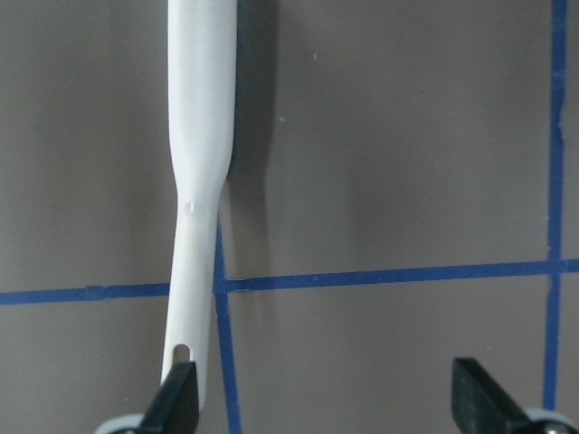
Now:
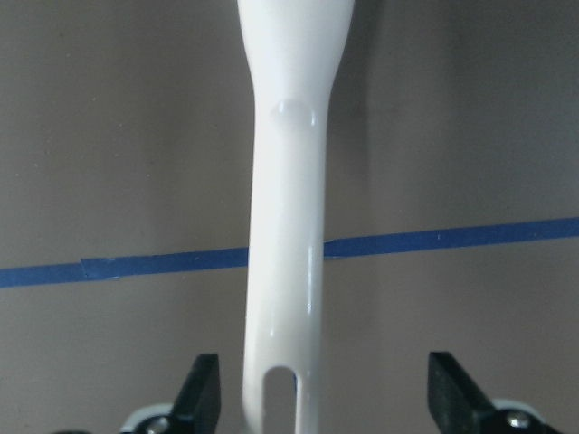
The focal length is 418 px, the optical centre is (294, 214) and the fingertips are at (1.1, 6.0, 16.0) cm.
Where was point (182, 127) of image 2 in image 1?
[151, 206]
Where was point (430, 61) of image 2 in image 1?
[303, 169]
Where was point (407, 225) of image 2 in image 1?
[293, 270]
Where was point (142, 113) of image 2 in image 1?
[127, 197]
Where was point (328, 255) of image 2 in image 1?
[243, 288]
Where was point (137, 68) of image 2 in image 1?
[125, 170]
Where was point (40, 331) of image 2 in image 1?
[56, 333]
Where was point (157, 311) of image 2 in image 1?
[132, 322]
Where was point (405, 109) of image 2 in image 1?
[290, 198]
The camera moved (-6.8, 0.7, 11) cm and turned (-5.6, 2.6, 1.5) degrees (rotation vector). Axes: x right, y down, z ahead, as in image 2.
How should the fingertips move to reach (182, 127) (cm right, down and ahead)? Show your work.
Same point in image 1: (151, 206)
Lens distortion: small
With the camera's turn undone = (151, 206) rotated by (5.6, -2.6, -1.5) degrees = (128, 169)
Disparity in x = 128 - 182 = -54 px
Pixels from centre = 128 - 294 = -166 px
Depth = (focal length * move right - pixels from centre * move ahead) / disparity = (418 * (-6.8) - (-166) * 11) / (-54) = (-2842.4 - (-1826)) / (-54) = -1016.4 / (-54) = 18.8 cm
Right of the camera = (x - centre x) * depth / focal length = (182 - 294) * 18.8 / 418 = -5.0 cm
Down from the camera = (y - centre y) * depth / focal length = (127 - 214) * 18.8 / 418 = -3.9 cm
Offset = (right, down, depth) - fingertips = (-5.0, -3.9, 18.8) - (1.1, 6.0, 16.0) = (-6.1, -9.9, 2.8) cm
Would the fingertips close on that exact spot? no
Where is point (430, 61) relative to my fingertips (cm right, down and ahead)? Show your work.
Same point in image 1: (303, 169)
Lens distortion: small
With the camera's turn undone = (303, 169) rotated by (5.6, -2.6, -1.5) degrees = (282, 127)
Disparity in x = 282 - 430 = -148 px
Pixels from centre = 282 - 294 = -12 px
Depth = (focal length * move right - pixels from centre * move ahead) / disparity = (418 * (-6.8) - (-12) * 11) / (-148) = (-2842.4 - (-132)) / (-148) = -2710.4 / (-148) = 18.3 cm
Right of the camera = (x - centre x) * depth / focal length = (430 - 294) * 18.3 / 418 = 6.0 cm
Down from the camera = (y - centre y) * depth / focal length = (61 - 214) * 18.3 / 418 = -6.7 cm
Offset = (right, down, depth) - fingertips = (6.0, -6.7, 18.3) - (1.1, 6.0, 16.0) = (4.9, -12.7, 2.3) cm
Would the fingertips close on that exact spot? no
